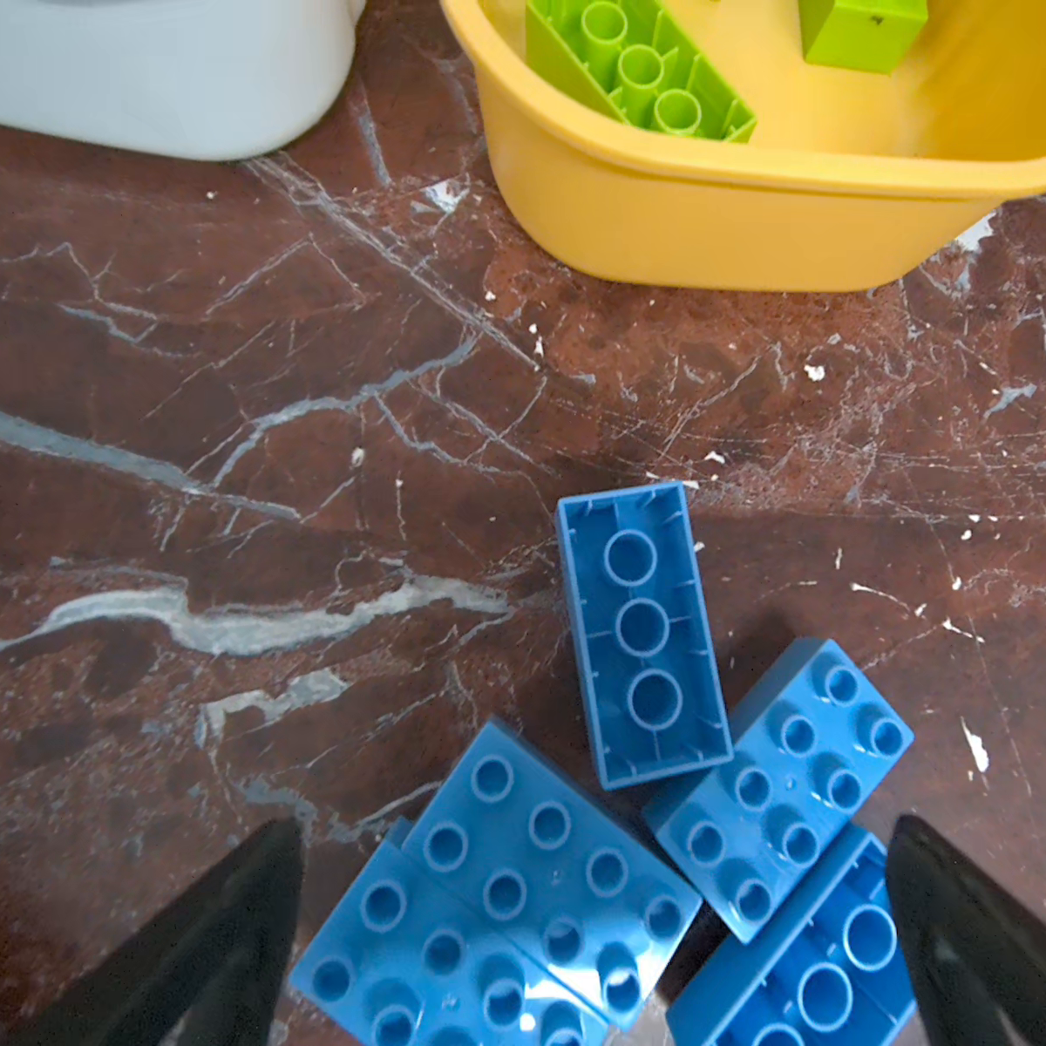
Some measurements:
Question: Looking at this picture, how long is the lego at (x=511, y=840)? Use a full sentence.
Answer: End to end, the lego at (x=511, y=840) spans about 6 cm.

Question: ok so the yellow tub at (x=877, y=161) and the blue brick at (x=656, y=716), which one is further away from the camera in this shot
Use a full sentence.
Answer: Of the yellow tub at (x=877, y=161) and the blue brick at (x=656, y=716), the more remote from the camera is the blue brick.

